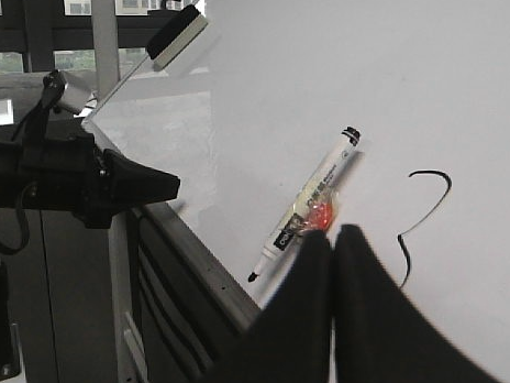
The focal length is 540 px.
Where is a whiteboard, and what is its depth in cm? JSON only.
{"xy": [479, 18], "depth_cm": 44.3}
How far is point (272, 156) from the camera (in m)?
0.517
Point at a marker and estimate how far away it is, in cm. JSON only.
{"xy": [337, 155], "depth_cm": 41.0}
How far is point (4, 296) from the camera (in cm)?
44.8
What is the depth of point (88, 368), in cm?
108.8
